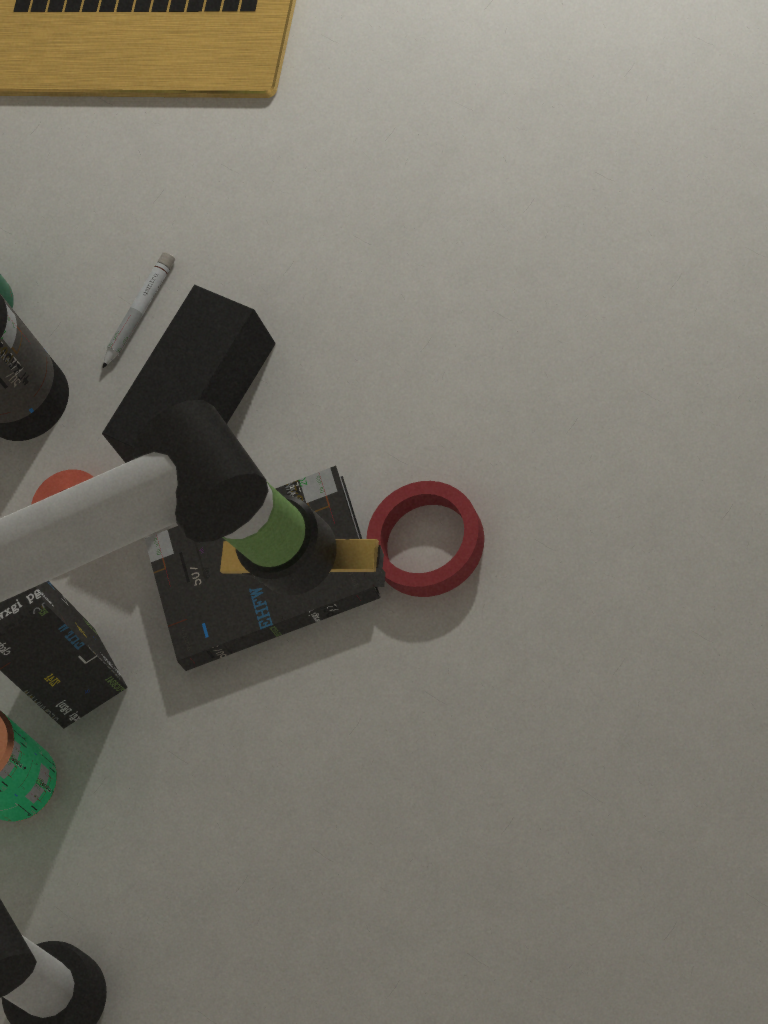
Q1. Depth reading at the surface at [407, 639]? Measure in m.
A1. ~2.30 m

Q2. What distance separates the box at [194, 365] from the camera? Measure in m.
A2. ~2.38 m

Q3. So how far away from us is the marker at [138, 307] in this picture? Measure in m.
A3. ~2.49 m

